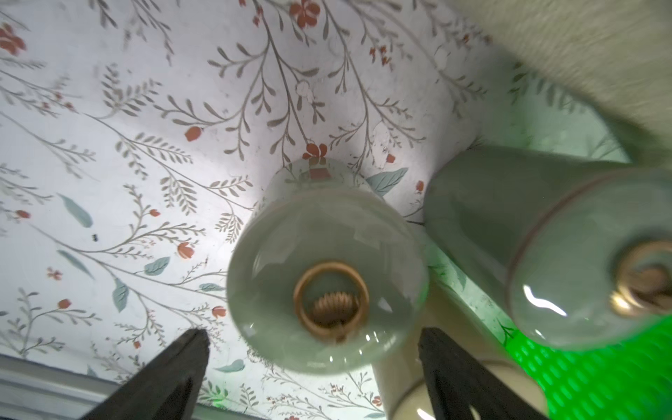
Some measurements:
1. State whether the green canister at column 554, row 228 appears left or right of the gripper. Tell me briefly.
Right, no doubt.
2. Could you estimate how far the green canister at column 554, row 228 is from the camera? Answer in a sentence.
I'd say 0.084 m.
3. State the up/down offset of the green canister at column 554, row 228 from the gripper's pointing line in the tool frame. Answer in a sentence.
Go 0.044 m up.
